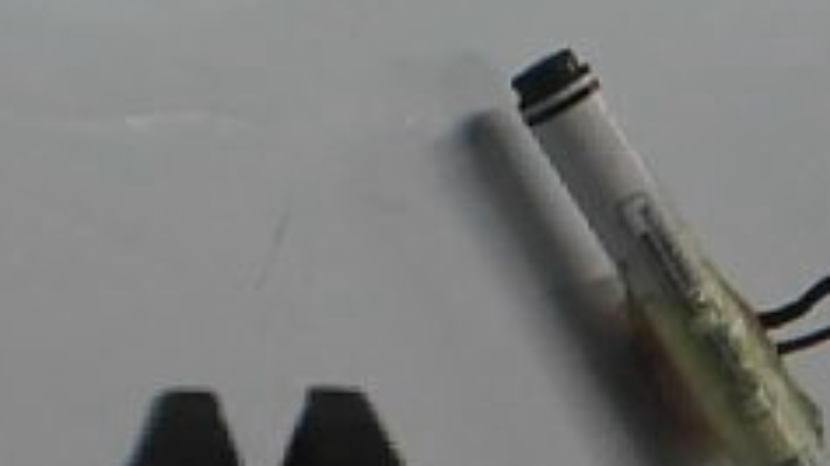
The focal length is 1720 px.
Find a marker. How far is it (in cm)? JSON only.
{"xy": [712, 341], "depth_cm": 30.2}
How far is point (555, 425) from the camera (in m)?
0.30
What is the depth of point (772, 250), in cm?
34.6
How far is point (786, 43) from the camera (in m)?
0.37
